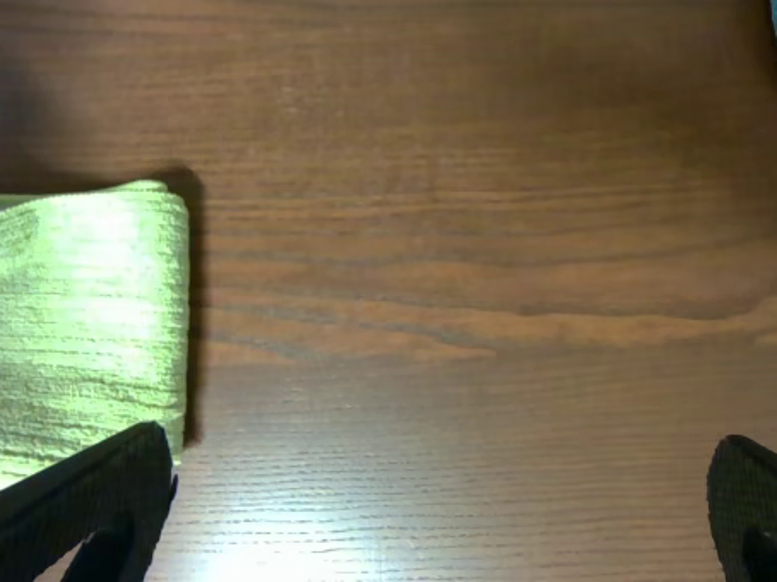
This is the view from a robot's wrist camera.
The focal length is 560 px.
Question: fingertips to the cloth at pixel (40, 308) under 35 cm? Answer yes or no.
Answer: yes

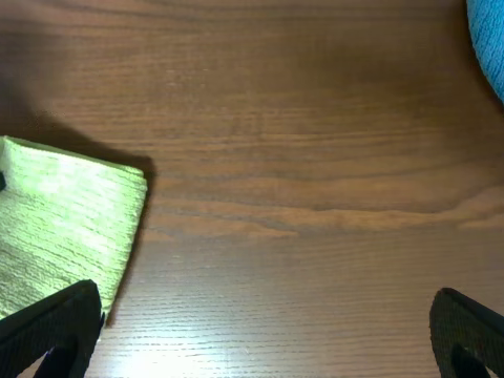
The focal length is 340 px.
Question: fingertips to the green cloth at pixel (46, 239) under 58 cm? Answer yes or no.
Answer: yes

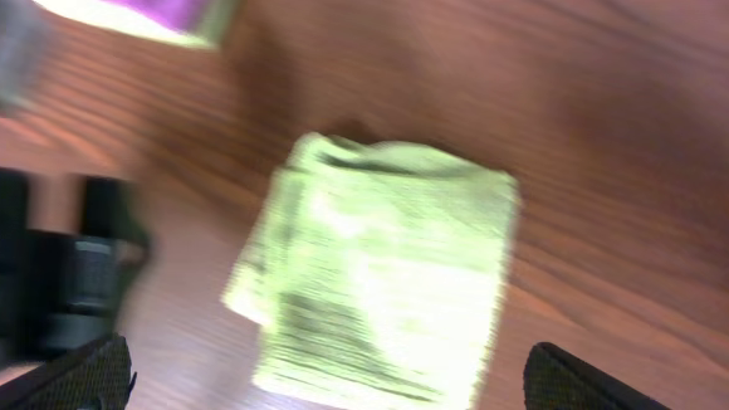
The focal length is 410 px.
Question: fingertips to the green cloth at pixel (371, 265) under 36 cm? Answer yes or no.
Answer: yes

